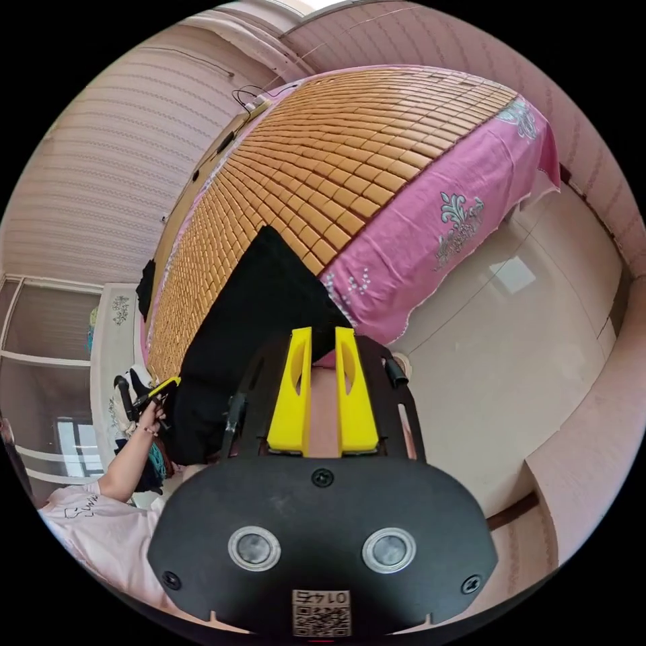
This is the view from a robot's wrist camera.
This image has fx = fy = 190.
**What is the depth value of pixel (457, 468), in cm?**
I'd estimate 44.9 centimetres.

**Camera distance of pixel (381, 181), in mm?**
It's about 175 millimetres away.

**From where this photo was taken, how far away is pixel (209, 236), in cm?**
Somewhere near 45.4 centimetres.

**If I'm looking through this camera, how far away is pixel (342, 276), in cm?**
20.8 centimetres or so.

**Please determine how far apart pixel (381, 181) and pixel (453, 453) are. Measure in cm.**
Estimated: 76.5 centimetres.

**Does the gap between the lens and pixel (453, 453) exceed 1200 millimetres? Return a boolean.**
False

